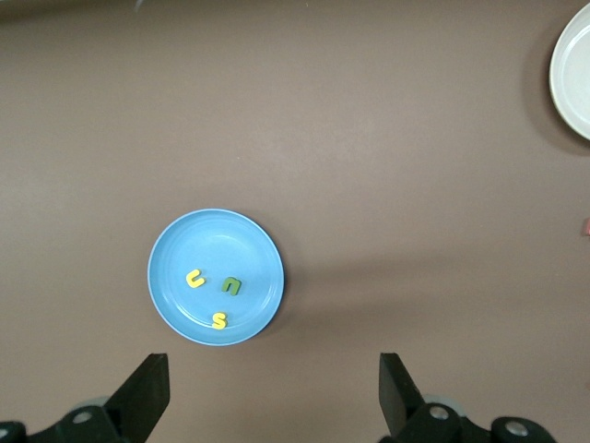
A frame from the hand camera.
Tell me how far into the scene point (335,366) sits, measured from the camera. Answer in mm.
528
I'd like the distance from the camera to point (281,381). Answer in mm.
536
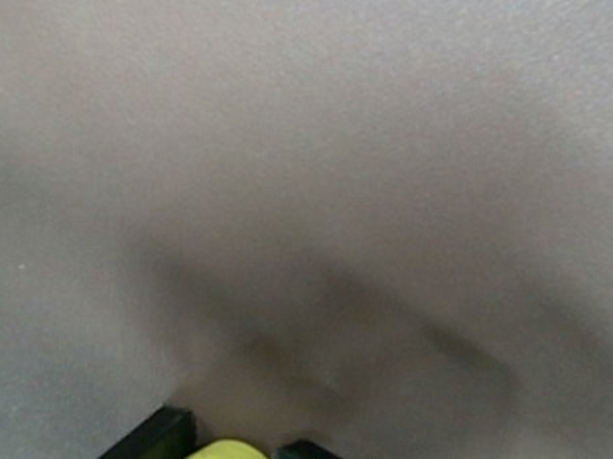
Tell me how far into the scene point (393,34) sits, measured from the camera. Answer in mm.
127
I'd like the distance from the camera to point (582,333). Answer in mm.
137
